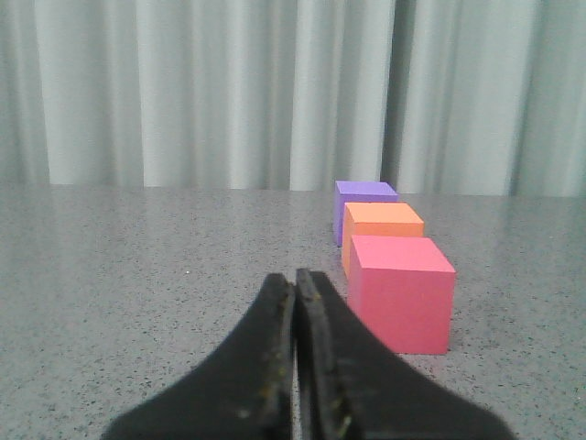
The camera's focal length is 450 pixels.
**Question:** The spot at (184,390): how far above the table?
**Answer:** It's 13.0 cm up.

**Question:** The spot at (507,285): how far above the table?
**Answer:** It's 0.0 cm up.

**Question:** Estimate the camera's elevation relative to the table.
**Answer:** It's 17.4 cm up.

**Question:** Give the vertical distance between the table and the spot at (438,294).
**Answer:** Its height is 4.4 cm.

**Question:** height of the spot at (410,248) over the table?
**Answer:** Its height is 6.0 cm.

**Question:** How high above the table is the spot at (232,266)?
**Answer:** Its height is 0.0 cm.

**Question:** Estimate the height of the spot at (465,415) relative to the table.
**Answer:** It's 13.2 cm up.

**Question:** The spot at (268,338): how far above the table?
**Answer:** Its height is 12.7 cm.

